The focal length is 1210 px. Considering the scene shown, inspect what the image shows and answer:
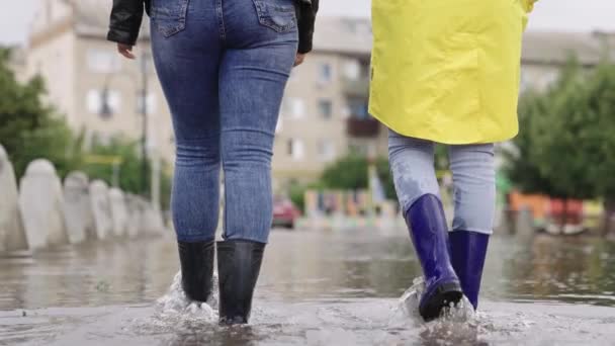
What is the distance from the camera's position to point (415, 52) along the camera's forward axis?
14.4 feet

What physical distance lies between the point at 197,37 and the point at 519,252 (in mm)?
8614

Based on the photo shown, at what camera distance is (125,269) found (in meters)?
8.26

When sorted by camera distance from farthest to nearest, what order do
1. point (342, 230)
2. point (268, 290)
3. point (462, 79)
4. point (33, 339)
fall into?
point (342, 230) → point (268, 290) → point (462, 79) → point (33, 339)

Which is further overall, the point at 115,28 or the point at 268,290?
the point at 268,290

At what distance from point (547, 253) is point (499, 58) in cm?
744

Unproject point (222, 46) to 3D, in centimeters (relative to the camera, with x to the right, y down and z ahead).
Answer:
(-29, -43, 410)

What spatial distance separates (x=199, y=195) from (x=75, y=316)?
2.10 feet

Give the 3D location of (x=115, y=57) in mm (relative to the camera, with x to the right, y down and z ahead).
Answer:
(-11663, -7047, 73625)

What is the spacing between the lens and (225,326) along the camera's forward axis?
3.91 metres

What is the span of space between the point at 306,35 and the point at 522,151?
135ft

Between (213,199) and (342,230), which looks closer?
(213,199)

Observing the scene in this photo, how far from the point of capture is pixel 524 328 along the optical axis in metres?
4.02

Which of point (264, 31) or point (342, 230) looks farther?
point (342, 230)

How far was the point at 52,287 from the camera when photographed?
6.11m

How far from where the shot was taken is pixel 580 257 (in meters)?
10.6

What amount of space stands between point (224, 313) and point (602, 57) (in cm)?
3723

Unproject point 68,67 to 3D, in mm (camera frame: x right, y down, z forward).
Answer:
(-14643, -6470, 74062)

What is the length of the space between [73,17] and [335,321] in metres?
71.1

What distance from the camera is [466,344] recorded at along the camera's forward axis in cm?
355

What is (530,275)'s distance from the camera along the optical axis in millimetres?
7391

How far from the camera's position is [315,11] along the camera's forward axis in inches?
169

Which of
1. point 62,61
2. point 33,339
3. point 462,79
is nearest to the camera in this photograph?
point 33,339
